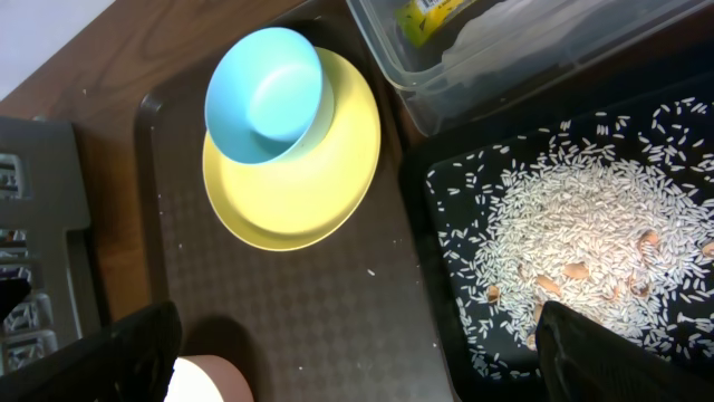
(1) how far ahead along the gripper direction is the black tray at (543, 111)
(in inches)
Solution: 7.4 inches
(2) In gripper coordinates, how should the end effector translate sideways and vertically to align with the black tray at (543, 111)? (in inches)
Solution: 5.3 inches to the right, 0.9 inches up
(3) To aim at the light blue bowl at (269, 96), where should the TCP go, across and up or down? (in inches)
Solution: 3.3 inches to the left, 0.6 inches up
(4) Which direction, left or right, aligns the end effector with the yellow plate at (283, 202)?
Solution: left
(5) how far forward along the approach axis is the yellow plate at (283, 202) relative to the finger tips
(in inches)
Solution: 9.0 inches
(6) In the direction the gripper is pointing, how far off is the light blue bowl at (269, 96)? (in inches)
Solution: 11.3 inches
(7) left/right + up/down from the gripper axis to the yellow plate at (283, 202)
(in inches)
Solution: 2.6 inches to the left, 2.7 inches down
